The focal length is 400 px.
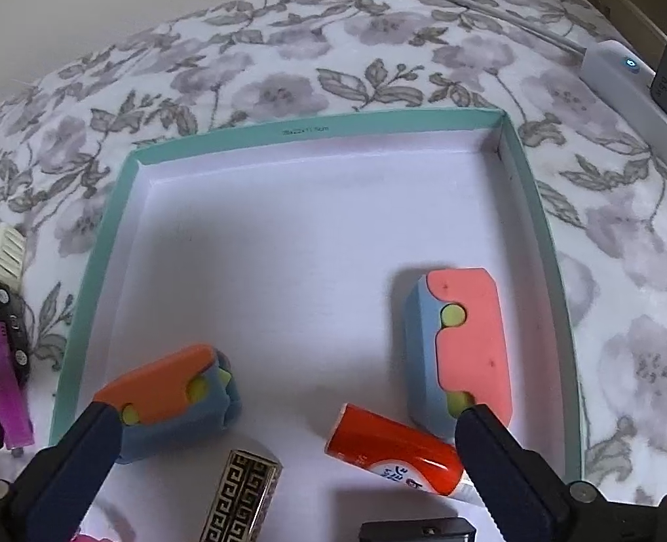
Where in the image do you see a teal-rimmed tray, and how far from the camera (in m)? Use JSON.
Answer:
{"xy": [102, 247], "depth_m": 0.199}

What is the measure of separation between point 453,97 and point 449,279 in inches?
5.88

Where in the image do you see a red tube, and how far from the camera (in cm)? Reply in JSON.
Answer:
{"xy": [392, 450], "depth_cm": 13.2}

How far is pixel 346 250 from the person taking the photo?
0.20 m

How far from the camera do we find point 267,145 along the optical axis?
0.743 feet

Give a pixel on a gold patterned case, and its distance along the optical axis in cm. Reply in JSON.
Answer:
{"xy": [228, 532], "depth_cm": 13.2}

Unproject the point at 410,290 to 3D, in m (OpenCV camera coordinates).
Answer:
(0.036, 0.009, 0.187)

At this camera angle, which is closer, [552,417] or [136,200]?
[552,417]

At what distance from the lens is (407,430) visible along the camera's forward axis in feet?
0.45

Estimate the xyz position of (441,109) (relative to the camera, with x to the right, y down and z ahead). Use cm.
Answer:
(6.0, -8.7, 20.1)

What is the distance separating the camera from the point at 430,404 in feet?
0.47

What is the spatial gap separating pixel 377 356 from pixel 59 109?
41.4cm

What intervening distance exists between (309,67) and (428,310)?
216 mm

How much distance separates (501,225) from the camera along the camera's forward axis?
19.6 cm

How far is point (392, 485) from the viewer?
0.15 m

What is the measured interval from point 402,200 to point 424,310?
73mm

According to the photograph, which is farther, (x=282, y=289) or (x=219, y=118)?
(x=219, y=118)

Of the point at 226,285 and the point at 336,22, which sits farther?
the point at 336,22

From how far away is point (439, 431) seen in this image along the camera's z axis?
0.455 feet

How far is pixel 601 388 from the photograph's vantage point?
153 mm
